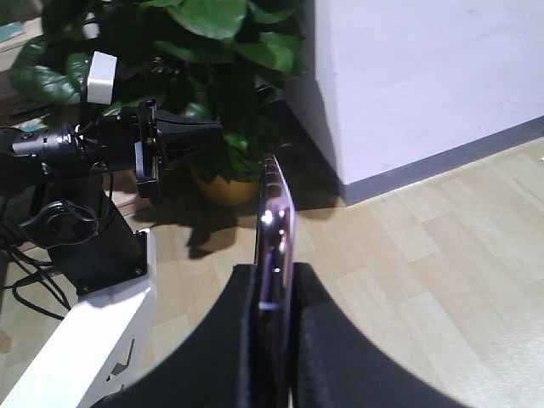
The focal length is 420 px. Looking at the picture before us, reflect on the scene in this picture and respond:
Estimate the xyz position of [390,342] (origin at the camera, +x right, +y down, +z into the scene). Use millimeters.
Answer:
(336, 432, 1193)

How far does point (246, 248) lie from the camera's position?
1560 millimetres

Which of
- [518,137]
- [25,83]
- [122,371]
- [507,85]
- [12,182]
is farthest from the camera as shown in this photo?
[518,137]

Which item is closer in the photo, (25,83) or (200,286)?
(25,83)

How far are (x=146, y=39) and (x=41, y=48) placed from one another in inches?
13.81

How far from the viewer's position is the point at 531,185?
1.494 m

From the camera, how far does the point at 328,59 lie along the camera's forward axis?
1.254 meters

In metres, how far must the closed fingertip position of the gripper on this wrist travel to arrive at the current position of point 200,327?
0.040

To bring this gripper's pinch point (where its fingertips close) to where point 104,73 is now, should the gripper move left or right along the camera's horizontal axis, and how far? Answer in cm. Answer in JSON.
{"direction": "left", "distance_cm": 15.2}

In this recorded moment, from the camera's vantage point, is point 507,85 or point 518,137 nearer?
point 507,85

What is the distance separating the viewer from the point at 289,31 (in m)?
1.311

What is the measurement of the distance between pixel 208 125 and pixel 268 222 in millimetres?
367

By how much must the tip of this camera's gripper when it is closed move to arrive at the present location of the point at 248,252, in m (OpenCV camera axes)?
(-0.083, 0.197, 1.420)

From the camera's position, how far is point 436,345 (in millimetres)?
1157

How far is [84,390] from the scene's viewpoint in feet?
1.438

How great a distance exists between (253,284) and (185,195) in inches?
71.11

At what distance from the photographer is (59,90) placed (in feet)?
3.999

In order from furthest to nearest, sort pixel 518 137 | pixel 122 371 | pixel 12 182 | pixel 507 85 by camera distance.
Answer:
pixel 518 137
pixel 507 85
pixel 122 371
pixel 12 182

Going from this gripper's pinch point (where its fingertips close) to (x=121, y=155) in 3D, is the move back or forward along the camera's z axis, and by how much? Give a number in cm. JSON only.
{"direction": "forward", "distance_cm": 30.7}

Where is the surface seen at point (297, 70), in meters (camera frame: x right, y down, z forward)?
(0.077, -0.358, 1.263)

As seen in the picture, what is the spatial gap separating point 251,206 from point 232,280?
1.607 metres

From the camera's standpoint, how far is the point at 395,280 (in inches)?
52.59

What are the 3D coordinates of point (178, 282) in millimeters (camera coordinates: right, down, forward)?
(-329, 331, 1504)

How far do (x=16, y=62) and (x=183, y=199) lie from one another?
0.818 meters

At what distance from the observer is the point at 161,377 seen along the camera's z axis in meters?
0.065

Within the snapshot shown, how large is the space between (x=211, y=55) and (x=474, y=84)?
34.86 inches

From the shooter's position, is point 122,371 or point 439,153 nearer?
point 122,371
